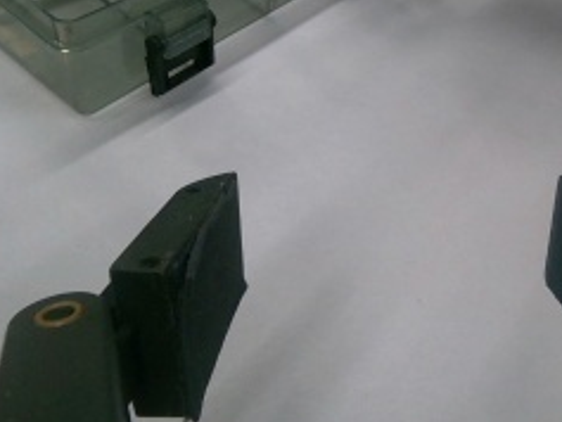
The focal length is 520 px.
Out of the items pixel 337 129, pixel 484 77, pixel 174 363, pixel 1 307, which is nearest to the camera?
pixel 174 363

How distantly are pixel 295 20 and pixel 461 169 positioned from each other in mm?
102

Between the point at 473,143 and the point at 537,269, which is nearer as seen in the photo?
the point at 537,269

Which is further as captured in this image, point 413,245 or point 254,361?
point 413,245

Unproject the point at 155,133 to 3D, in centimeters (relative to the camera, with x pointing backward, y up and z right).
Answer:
(-18.8, 2.7, -4.3)

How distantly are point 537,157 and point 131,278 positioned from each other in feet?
0.63

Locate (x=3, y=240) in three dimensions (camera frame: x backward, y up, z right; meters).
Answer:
(-0.159, -0.009, -0.079)

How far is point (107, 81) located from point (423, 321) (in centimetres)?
13.1

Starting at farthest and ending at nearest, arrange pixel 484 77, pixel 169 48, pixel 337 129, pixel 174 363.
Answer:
1. pixel 484 77
2. pixel 337 129
3. pixel 169 48
4. pixel 174 363

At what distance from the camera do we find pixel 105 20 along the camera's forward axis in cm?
15.9

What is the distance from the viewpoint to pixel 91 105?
0.18 metres

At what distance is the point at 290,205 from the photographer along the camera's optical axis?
0.590ft

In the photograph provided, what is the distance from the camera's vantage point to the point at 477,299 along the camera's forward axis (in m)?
0.17

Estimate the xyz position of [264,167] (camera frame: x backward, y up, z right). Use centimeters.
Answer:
(-18.7, 1.6, -0.5)

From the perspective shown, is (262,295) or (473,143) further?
(473,143)

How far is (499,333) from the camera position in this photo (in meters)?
0.16

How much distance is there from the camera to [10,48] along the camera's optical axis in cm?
19.1

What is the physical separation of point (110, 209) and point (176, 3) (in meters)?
0.07

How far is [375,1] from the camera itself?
25.3 cm

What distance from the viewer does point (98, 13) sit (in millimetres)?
156

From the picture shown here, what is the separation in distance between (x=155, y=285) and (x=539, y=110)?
21.6 cm

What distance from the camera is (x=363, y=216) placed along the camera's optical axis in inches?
7.15

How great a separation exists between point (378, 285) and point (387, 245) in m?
0.02
